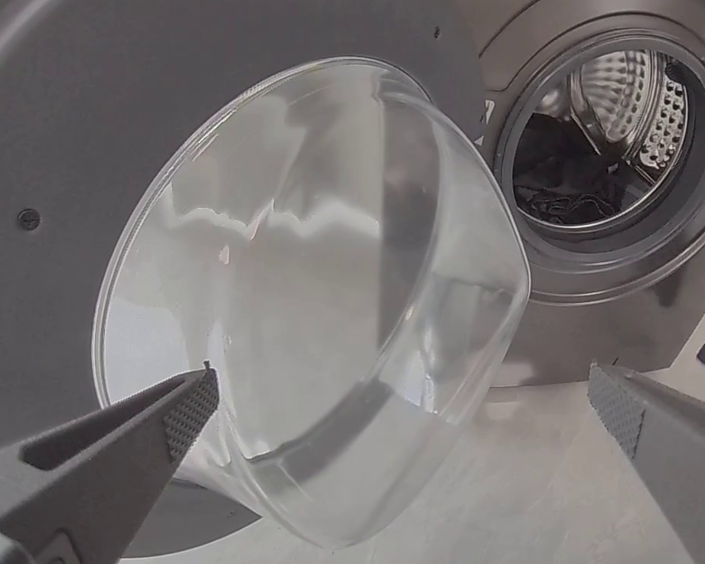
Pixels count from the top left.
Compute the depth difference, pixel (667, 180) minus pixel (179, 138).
roughly 33.4cm
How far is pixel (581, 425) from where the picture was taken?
roughly 64.6cm
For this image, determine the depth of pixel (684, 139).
roughly 42.3cm
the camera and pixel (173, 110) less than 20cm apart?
yep
